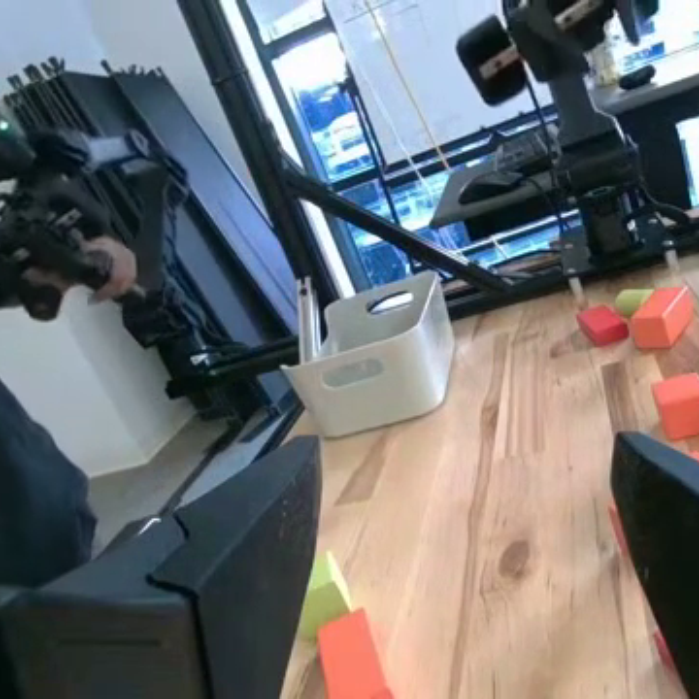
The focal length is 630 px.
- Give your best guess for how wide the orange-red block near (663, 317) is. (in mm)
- about 40 millimetres
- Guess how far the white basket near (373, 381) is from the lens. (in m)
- about 0.557 metres
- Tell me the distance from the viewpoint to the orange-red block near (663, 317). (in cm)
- about 51.6 centimetres
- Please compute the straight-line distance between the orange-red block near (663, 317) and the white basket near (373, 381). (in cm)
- about 24.9 centimetres
